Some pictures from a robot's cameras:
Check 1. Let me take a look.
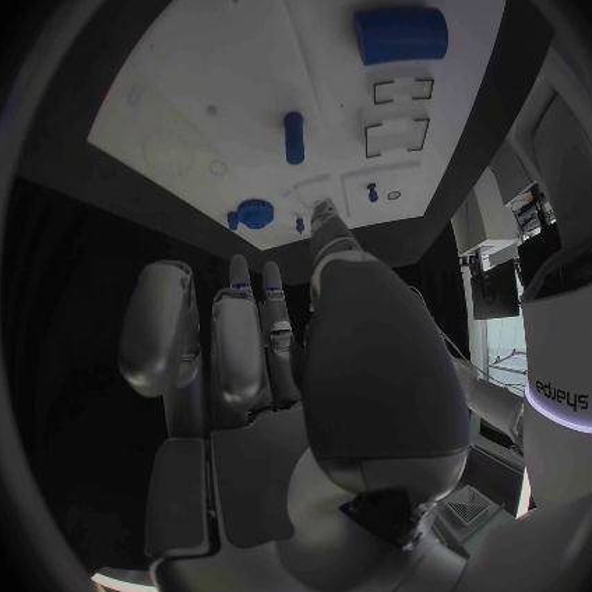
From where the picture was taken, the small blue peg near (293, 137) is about 13.6 centimetres away.
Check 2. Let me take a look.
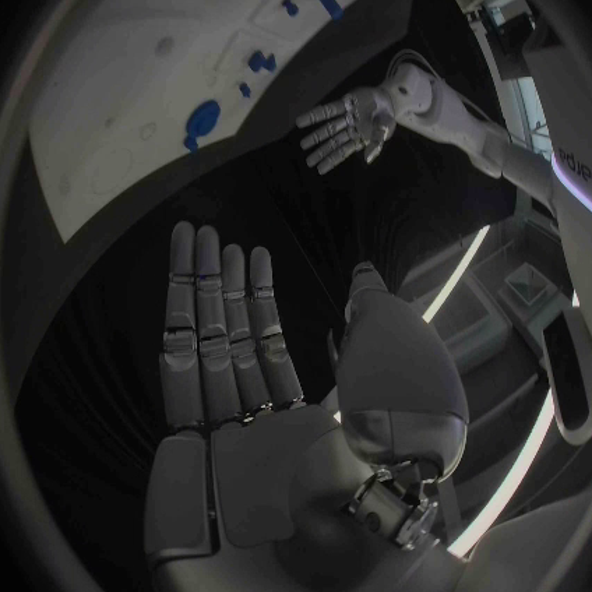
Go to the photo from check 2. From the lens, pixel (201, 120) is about 23.7 centimetres away.
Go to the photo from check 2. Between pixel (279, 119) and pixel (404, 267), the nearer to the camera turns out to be pixel (279, 119).
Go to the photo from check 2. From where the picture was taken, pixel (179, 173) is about 34.5 centimetres away.
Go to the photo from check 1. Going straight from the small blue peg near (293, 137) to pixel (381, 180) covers 16.0 centimetres.
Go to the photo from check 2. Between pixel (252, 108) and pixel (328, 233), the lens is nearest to pixel (252, 108).
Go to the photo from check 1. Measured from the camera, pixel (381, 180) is 23.3 centimetres away.
